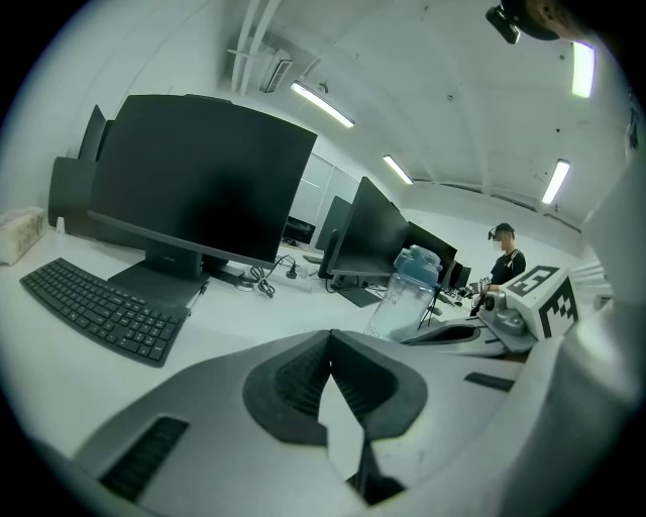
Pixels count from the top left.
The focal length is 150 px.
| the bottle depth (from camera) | 220 mm |
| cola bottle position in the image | not in the image |
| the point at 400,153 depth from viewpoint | 3261 mm |
